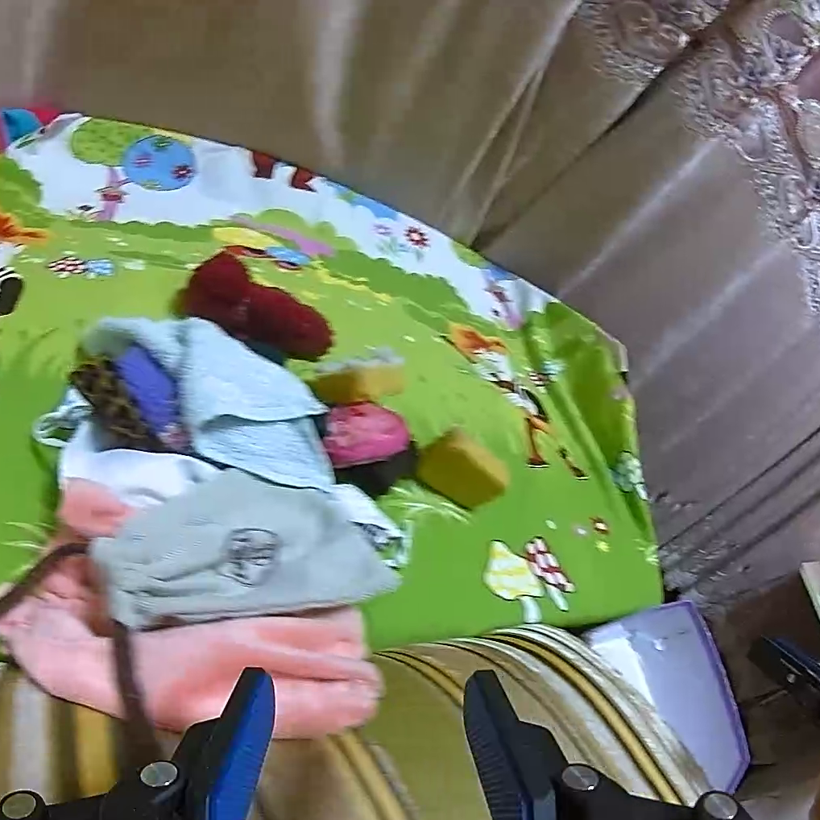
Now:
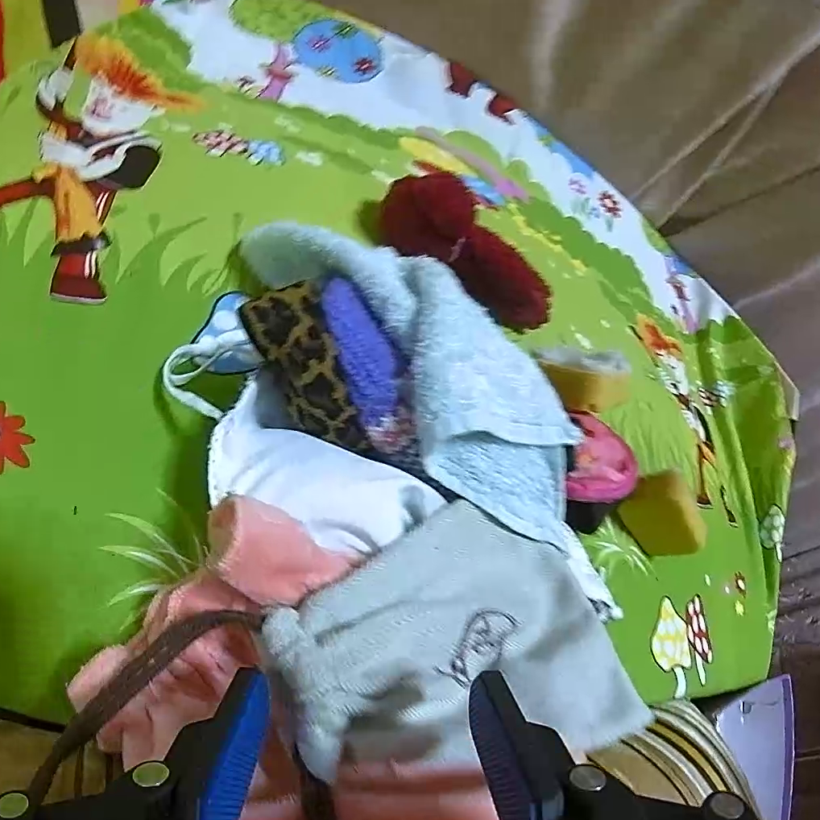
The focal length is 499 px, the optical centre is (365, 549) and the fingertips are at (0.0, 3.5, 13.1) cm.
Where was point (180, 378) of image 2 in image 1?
[44, 432]
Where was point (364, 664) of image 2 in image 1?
[152, 562]
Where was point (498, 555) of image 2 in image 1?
[262, 498]
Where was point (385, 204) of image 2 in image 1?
[186, 288]
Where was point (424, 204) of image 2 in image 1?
[206, 280]
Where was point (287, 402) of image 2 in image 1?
[108, 431]
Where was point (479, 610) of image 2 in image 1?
[241, 528]
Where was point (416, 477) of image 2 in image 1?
[197, 458]
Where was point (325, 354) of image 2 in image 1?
[120, 392]
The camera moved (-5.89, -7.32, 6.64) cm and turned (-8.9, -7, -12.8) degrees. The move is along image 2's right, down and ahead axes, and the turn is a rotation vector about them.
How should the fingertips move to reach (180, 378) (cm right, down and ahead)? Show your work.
Match in image 1: (44, 432)
Lens distortion: too large to triangulate
Depth ≈ 17.1 cm
Right of the camera ≈ -7.0 cm
Down from the camera ≈ -6.5 cm
Offset = (right, down, depth) − fingertips = (-7.0, -6.5, 17.1) − (0.0, 3.5, 13.1) = (-7.0, -10.0, 4.0) cm
Between the fingers? no
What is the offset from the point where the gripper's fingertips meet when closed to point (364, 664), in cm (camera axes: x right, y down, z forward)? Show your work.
Match in image 1: (152, 562)
Lens distortion: small
Without the rotation = (152, 562) rotated by (8.9, 7, 12.8) degrees = (229, 446)
Shift in y = 446 − 664 = -218 px
Pixels from centre = 446 − 549 = -103 px
Depth = (focal length × move down − pixels from centre × move ahead) / shift = (499 × (-7.32) − (-103) × 6.64) / (-218) = (-3652.68 − (-683.92)) / (-218) = -2968.76 / (-218) = 13.6 cm
Right of the camera = (x − centre x) × depth / focal length = (364 − 365) × 13.6 / 499 = 0.0 cm
Down from the camera = (y − centre y) × depth / focal length = (664 − 549) × 13.6 / 499 = 3.1 cm
Offset = (right, down, depth) − fingertips = (0.0, 3.1, 13.6) − (0.0, 3.5, 13.1) = (0.0, -0.4, 0.5) cm
Between the fingers? maybe
